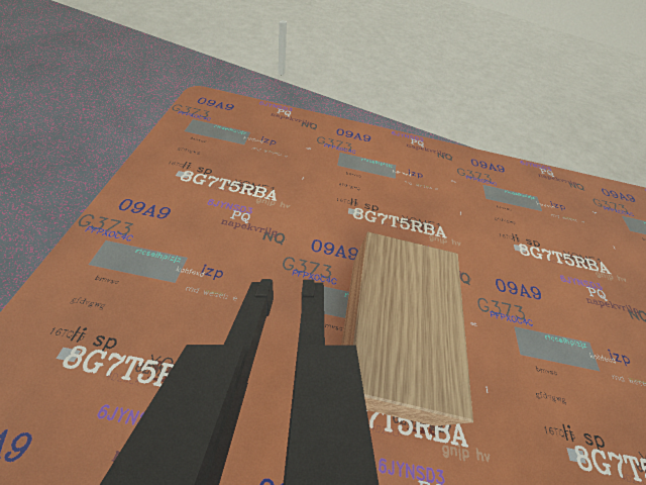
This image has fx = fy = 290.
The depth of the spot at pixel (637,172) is 191 cm.
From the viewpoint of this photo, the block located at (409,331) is 16 cm away.
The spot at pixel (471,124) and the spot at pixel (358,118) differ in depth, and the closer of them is the spot at pixel (358,118).
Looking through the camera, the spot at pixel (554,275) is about 26 cm away.
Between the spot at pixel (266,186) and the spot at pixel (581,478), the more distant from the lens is the spot at pixel (266,186).
